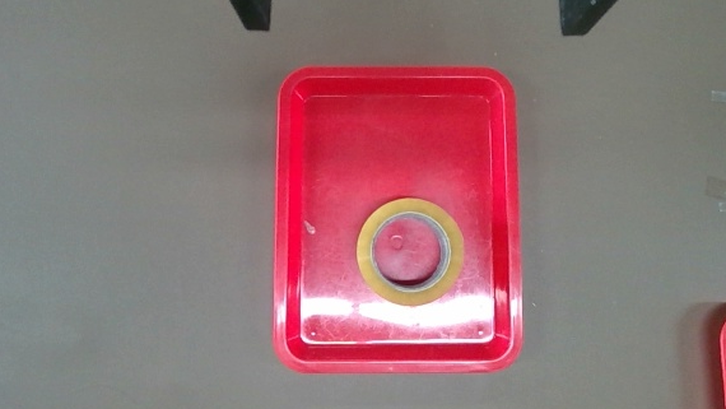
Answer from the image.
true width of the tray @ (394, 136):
26.4 cm
